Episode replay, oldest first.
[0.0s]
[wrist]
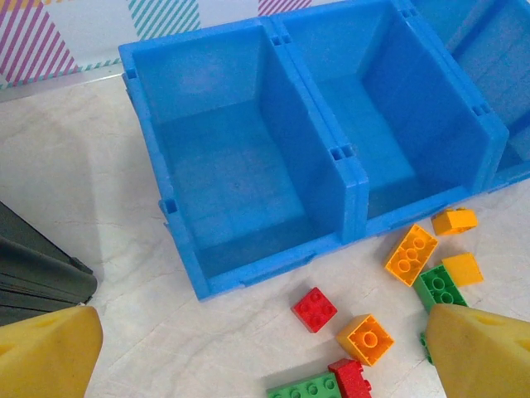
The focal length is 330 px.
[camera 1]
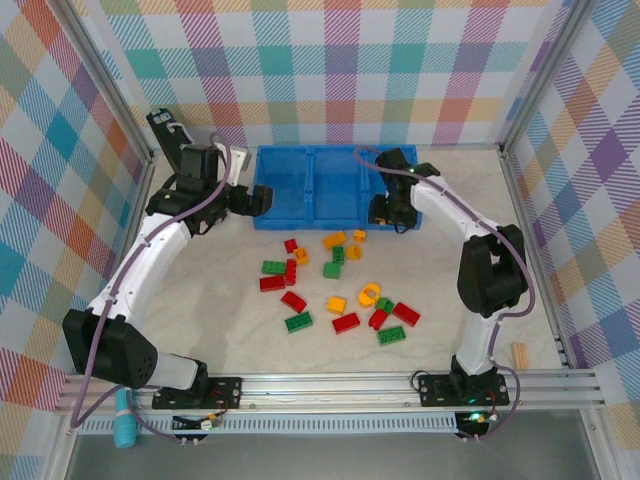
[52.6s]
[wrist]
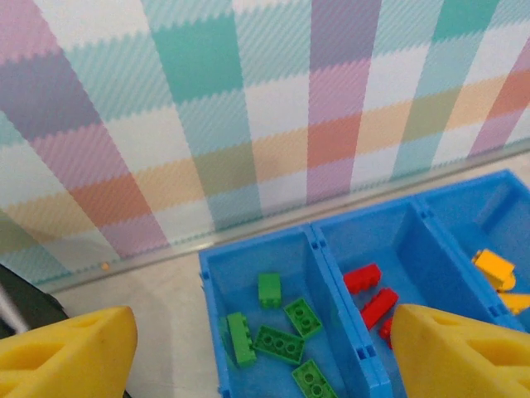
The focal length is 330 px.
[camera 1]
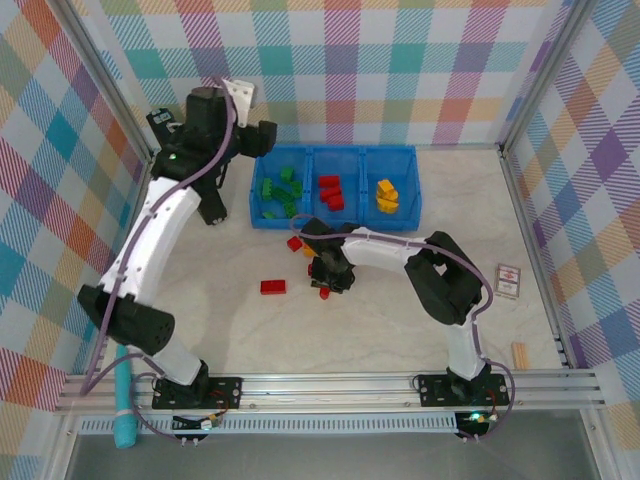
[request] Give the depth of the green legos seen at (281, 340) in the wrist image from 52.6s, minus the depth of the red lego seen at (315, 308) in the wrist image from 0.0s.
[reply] 4.4 inches
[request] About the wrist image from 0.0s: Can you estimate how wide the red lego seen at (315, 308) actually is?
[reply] 1.3 inches
